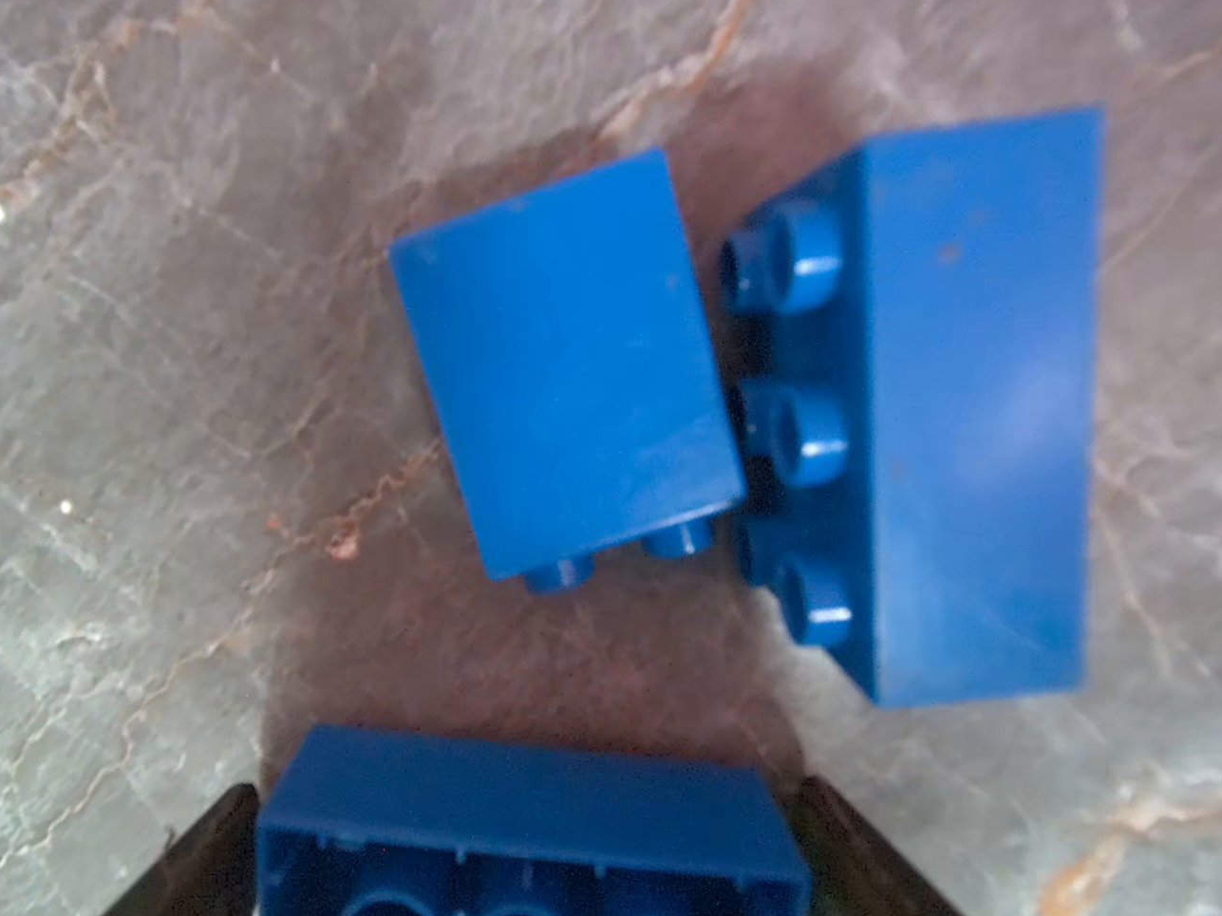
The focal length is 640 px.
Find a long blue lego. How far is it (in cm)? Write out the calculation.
Location: (529, 892)
Edge pixels: (256, 886), (811, 886)
Span in the image = 811 - 256 = 555 px
Physical span ≈ 6.5 cm
Distance = focal length * physical span / span in the image = 640 * 6.5 / 555 = 7.5 cm
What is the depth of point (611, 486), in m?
0.074
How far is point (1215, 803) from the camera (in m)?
0.094
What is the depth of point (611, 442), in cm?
7.3
